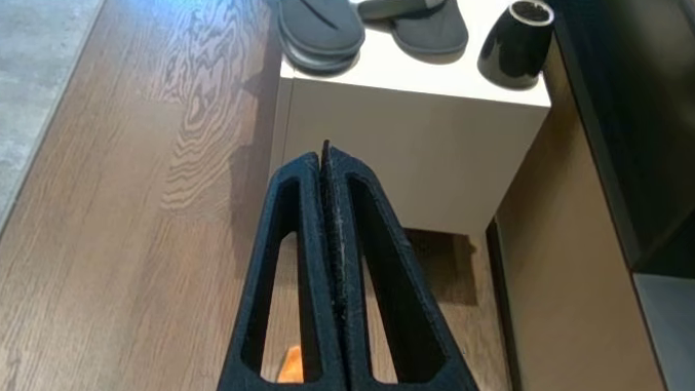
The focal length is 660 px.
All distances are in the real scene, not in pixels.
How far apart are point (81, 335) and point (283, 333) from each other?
33.5 centimetres

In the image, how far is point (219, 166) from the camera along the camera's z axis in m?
1.317

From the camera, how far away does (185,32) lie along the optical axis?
157.9cm

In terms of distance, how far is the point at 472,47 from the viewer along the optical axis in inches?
40.27

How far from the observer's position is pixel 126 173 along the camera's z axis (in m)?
1.262

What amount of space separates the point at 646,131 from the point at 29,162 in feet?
3.484

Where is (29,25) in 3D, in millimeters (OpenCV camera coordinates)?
(-766, -411, 1500)

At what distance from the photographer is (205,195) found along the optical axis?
1263 millimetres

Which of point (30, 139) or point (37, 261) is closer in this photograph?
point (37, 261)

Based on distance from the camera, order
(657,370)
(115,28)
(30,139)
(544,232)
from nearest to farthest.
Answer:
(657,370) → (544,232) → (30,139) → (115,28)

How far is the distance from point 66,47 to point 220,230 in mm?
640

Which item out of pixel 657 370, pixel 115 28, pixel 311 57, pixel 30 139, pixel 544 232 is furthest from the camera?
pixel 115 28

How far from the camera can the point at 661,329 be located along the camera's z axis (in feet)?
2.497

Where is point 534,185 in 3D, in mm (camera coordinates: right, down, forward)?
(297, -18, 1119)

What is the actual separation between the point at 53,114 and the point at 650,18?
109.8 cm

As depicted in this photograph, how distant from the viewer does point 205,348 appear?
1.057m

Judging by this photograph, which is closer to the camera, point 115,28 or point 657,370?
point 657,370

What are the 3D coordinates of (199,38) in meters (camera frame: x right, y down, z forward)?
(-0.365, -0.384, 1.576)

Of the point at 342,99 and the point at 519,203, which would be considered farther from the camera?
the point at 519,203

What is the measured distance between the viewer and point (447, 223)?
1159mm

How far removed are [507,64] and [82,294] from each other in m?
0.768

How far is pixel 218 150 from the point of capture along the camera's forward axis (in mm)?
1346

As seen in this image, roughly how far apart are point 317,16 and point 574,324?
1.820 ft
